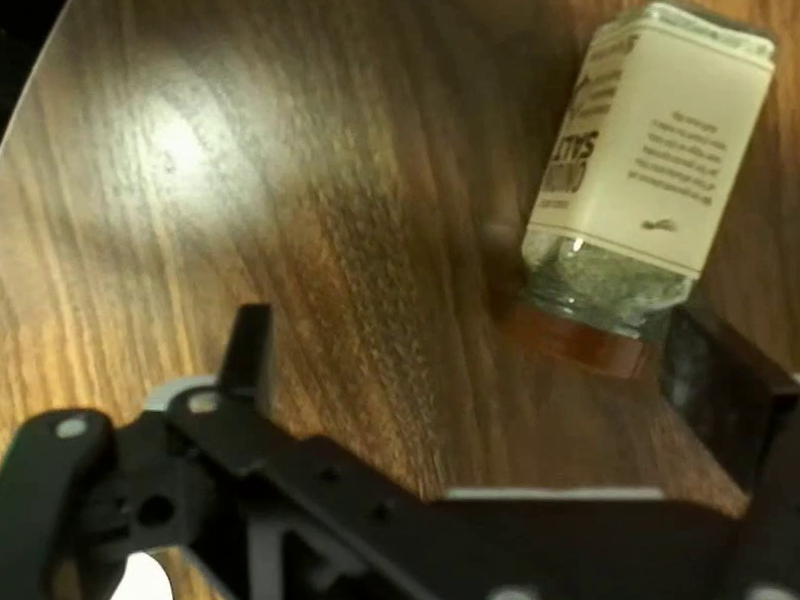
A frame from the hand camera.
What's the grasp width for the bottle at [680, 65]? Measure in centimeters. about 5.1 cm
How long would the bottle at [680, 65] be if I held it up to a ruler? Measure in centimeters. about 9.3 cm
